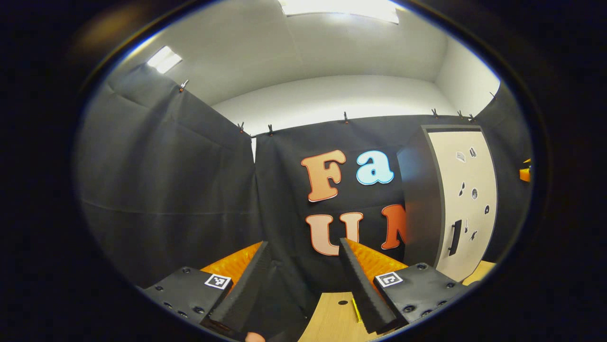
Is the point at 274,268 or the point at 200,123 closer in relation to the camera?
the point at 200,123

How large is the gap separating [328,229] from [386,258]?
821 millimetres

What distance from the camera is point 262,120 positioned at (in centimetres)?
178.8

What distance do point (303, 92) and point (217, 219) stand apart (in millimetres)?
1929

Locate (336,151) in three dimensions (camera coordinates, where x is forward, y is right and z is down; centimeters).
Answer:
(94.8, 20.9, -15.5)

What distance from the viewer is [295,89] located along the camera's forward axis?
1825mm

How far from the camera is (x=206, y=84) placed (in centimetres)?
153.8

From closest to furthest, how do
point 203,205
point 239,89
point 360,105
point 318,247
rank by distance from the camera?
point 203,205 < point 318,247 < point 360,105 < point 239,89

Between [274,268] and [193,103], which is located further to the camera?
[274,268]

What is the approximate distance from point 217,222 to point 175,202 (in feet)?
0.79

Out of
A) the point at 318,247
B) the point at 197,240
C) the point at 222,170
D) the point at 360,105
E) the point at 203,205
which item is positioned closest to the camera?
the point at 197,240

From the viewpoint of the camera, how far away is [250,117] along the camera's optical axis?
1.86 meters

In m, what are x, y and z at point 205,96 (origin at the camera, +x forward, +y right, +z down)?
(1.826, -1.634, -1.438)

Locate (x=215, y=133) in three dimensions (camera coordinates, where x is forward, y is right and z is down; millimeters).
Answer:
(655, -453, -230)

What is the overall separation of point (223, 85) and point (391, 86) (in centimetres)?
246.8

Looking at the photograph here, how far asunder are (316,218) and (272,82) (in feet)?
7.17

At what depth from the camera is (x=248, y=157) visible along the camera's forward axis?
1.01 metres

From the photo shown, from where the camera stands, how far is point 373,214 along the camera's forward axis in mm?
781

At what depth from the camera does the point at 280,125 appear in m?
1.15

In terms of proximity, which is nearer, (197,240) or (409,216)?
(197,240)

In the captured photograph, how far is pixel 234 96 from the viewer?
6.705 feet

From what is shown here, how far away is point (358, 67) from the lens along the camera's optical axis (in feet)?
5.16

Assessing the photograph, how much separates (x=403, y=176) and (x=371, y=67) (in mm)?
2033
